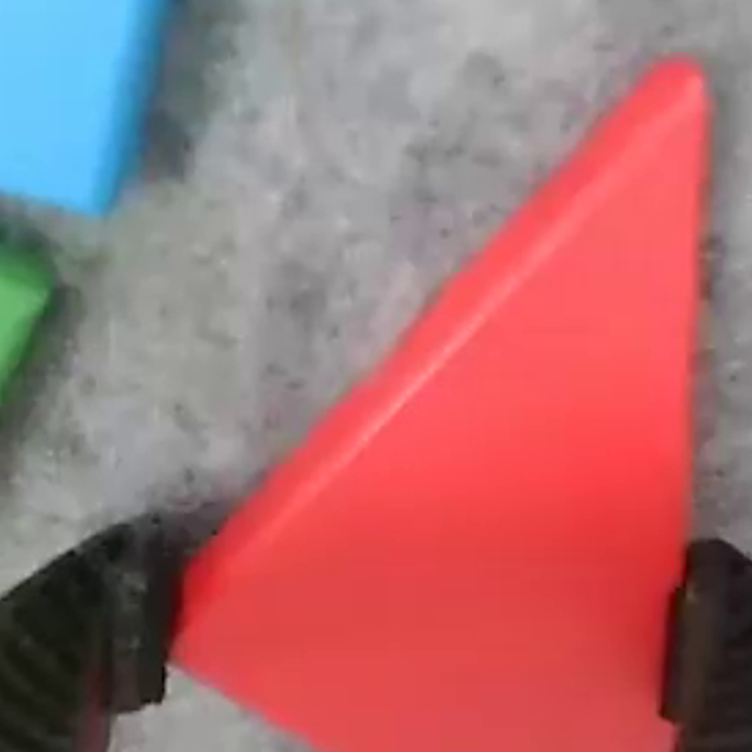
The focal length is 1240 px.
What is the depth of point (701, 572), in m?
0.106
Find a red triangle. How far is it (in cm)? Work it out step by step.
Position in the image: (445, 580)
Opposite edges: (279, 467), (684, 493)
Span in pixels = √((684 − 279)² + (493 − 467)²) = 406 px
Actual span ≈ 3.4 cm
Depth = focal length × actual span / span in pixels = 1240 × 3.4 / 406 = 10.4 cm
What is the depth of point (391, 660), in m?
0.110
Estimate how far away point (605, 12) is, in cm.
9.4
